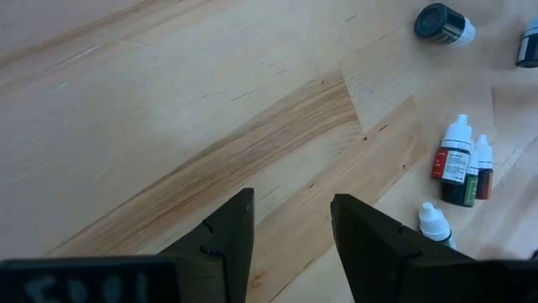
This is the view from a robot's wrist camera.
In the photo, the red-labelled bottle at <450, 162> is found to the right of the gripper.
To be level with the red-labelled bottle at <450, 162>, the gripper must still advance 7.1cm.
